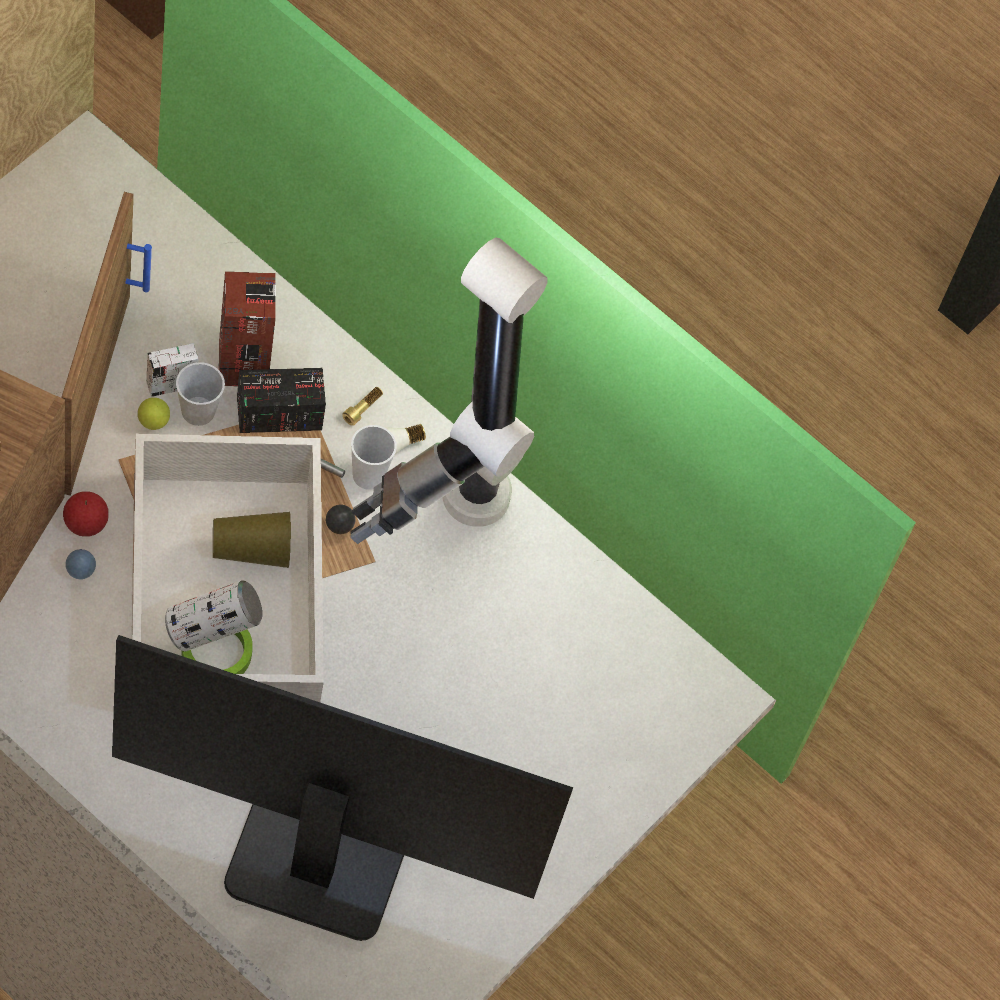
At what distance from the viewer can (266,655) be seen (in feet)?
15.25

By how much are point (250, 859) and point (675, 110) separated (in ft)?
6.41

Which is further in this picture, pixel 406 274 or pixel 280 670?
pixel 406 274

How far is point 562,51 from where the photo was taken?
5934 mm

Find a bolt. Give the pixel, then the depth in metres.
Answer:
[361,407], 4.833 metres

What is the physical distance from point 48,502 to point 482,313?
79.8 centimetres

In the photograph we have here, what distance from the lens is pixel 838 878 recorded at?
17.230 ft

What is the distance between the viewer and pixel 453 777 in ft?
13.52

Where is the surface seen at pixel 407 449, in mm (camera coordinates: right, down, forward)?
(-135, -74, 4832)

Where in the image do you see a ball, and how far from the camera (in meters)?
(153, 413), 4.759 meters

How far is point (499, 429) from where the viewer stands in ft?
14.03

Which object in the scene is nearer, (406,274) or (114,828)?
(114,828)

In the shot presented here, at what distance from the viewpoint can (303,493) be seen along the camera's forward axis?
15.659 ft

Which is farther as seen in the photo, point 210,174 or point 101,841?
point 210,174

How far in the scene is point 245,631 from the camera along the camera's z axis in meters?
4.63

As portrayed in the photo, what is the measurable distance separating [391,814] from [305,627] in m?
0.48

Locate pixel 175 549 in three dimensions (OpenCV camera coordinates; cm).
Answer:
(-46.2, 7.1, 470.7)

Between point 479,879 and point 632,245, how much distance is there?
169.9cm

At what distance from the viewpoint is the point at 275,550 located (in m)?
4.65
